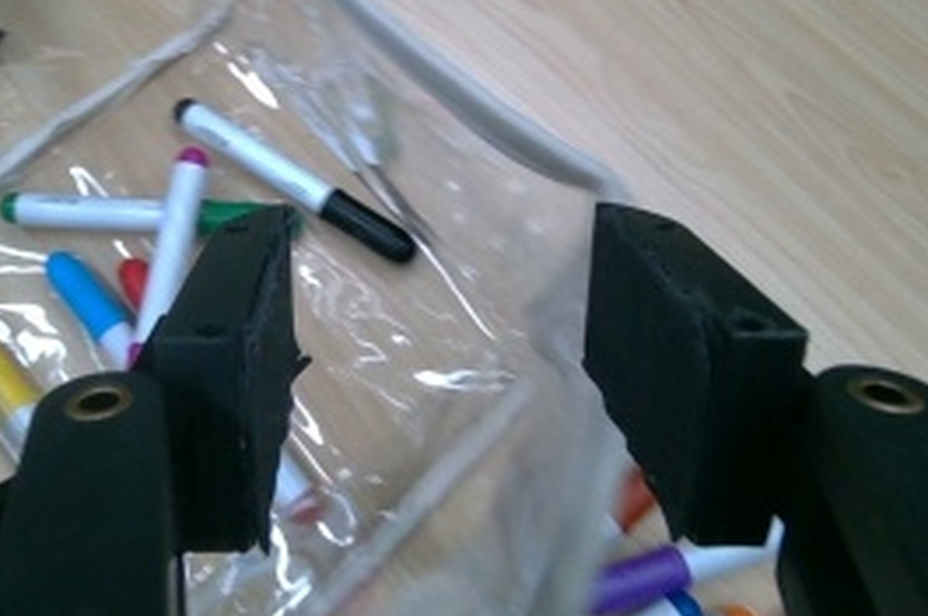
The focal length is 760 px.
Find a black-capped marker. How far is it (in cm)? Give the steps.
Pixel: (204, 124)
Endpoints: (176, 107), (411, 253)
Size in the image = sqrt((411 - 176)**2 + (253 - 107)**2) = 277 px
Actual size ~ 13.2 cm
Distance = focal length * actual size / size in the image = 760 * 13.2 / 277 = 36.2 cm
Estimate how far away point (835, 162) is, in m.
0.367
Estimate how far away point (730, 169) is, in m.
0.365
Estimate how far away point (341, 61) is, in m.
0.386
